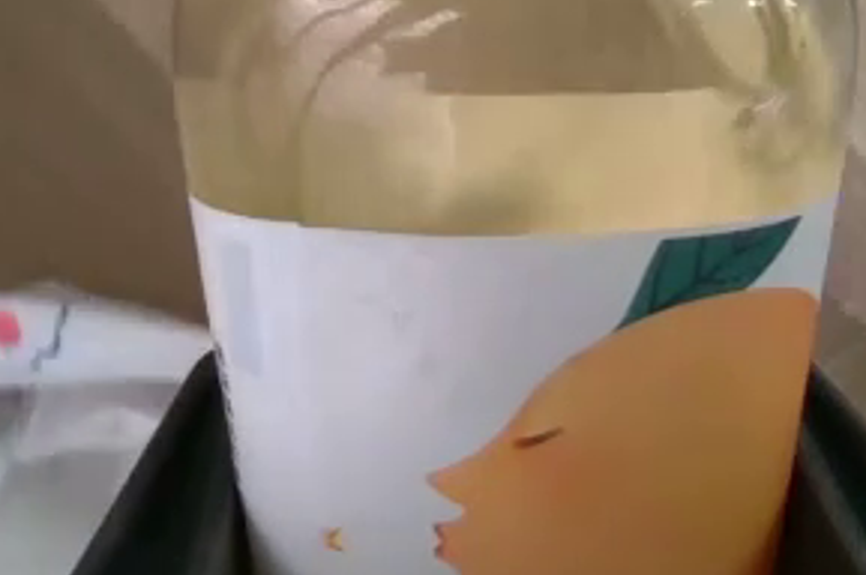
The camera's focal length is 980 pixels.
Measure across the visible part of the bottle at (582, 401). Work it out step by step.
True span ≈ 5.3 cm
Opposite edges: (229, 401), (798, 401)
Span in pixels = 798 − 229 = 569 px
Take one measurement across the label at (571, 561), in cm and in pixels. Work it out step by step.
True span ≈ 5.1 cm
Opposite edges: (254, 563), (767, 560)
Span in pixels = √((767 − 254)² + (563 − 560)²) = 513 px
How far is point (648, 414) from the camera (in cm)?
8.1
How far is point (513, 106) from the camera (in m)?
0.072
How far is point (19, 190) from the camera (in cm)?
41.5
